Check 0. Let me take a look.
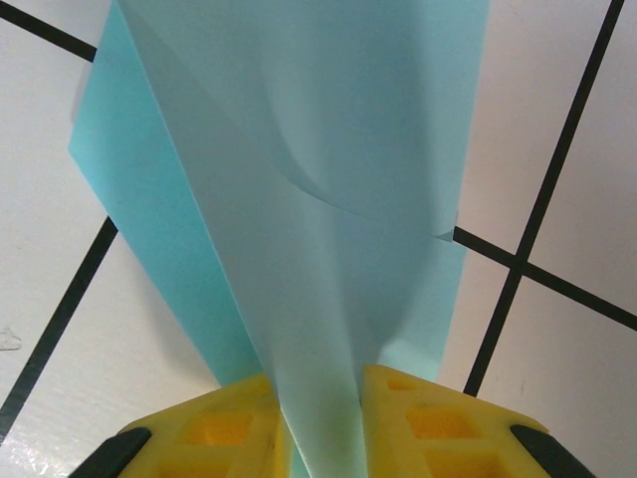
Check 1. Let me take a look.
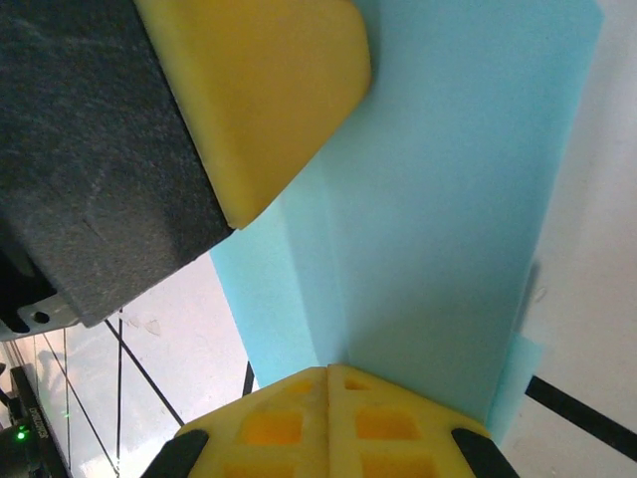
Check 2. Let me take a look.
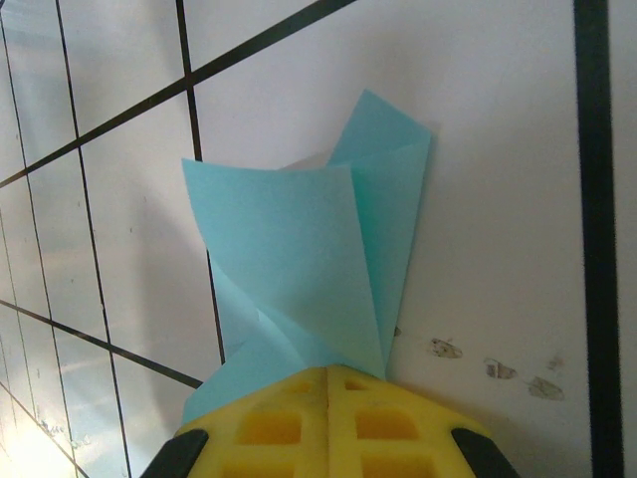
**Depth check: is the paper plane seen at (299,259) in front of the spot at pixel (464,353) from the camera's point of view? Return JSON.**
{"result": false}

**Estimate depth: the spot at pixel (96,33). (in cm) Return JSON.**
{"result_cm": 15.6}

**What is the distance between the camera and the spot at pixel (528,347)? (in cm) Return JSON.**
{"result_cm": 6.5}

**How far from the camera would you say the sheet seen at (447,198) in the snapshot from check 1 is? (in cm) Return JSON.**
{"result_cm": 6.9}

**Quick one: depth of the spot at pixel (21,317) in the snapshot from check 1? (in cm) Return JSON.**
{"result_cm": 7.3}

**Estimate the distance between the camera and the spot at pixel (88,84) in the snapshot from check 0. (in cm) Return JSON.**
{"result_cm": 9.6}

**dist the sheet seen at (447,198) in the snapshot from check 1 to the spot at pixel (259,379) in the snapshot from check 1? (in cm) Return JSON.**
{"result_cm": 7.8}

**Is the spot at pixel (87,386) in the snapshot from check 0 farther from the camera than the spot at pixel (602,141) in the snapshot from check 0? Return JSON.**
{"result": false}

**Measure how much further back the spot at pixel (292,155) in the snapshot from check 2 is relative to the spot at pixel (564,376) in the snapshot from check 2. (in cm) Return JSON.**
{"result_cm": 3.2}

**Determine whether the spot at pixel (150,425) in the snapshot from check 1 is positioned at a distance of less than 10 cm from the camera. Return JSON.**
{"result": false}

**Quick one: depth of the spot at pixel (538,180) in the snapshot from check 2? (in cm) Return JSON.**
{"result_cm": 6.0}

